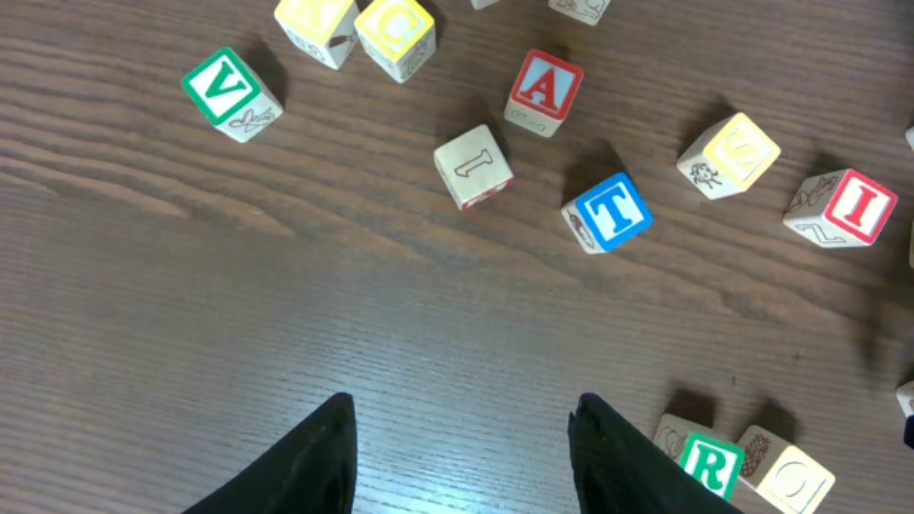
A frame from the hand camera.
The block at (233, 99) sits 22.5 centimetres from the camera.
In the photo, the block at (233, 99) is found to the left of the gripper.
The estimated depth of the wooden cube at (471, 163) from the camera is 22.6 centimetres.
Centering the tool tip on the wooden cube at (471, 163) calls for a sideways translation of 0.6 centimetres to the right.
